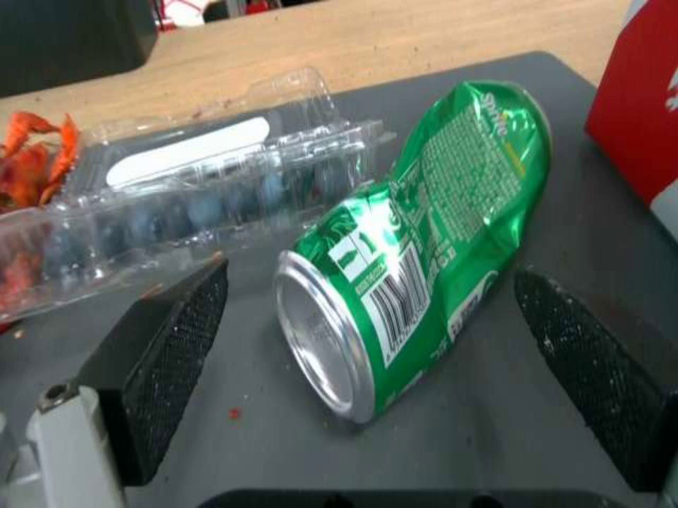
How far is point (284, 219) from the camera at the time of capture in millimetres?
215

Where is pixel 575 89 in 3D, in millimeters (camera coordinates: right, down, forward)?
(196, -102, 282)

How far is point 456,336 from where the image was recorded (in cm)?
15.0

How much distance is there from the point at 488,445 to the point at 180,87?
1.249 feet

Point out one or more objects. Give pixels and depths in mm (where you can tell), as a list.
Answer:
- clear plastic clamshell (183, 190)
- crushed green soda can (416, 240): 139 mm

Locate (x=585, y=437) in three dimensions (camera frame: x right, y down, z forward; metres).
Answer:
(0.098, 0.055, 0.134)

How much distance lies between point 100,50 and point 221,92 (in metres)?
0.16

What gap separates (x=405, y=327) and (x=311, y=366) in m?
0.05

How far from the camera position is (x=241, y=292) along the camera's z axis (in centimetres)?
19.3

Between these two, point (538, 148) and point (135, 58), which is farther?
point (135, 58)

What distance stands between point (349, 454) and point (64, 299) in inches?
7.02

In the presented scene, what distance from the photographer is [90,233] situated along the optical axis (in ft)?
0.66

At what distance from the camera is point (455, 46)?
358 mm

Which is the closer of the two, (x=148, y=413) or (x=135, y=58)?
(x=148, y=413)

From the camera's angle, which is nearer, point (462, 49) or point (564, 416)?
point (564, 416)

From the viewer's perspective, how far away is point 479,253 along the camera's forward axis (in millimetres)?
152

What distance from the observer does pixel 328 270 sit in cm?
12.5

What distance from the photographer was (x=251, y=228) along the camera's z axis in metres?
0.21
